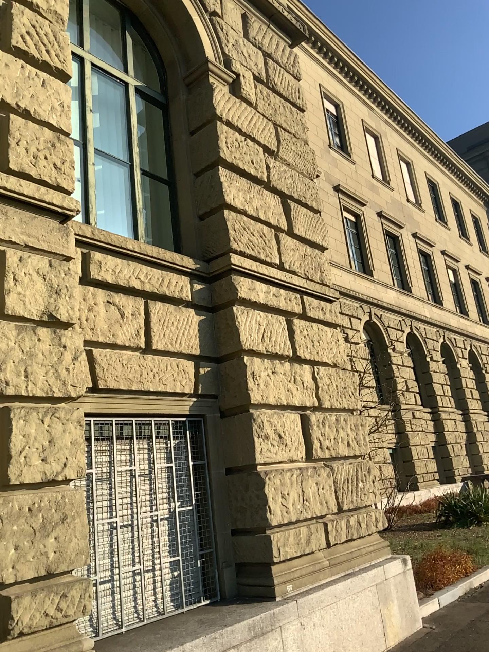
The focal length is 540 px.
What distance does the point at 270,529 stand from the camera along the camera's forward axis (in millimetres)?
4629

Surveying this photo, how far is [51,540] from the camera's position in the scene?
3.09 metres

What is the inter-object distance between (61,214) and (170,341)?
1.53 m

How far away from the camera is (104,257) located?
4.44 meters

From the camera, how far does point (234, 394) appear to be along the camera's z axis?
4965 mm

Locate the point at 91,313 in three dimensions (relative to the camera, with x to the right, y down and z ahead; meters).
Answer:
(-1.16, -0.04, 4.16)

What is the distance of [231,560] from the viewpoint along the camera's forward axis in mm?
4598

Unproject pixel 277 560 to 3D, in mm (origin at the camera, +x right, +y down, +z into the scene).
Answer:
(296, 2087, 4688)

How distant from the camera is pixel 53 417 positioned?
131 inches

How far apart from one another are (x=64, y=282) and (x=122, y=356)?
34.5 inches

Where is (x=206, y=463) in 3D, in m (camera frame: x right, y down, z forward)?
(-0.33, 1.30, 4.88)

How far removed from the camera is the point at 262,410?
16.3 feet

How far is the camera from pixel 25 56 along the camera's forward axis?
3.99 m

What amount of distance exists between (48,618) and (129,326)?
2.20 metres

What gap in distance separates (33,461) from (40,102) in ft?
8.38

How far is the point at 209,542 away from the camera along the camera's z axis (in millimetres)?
4699
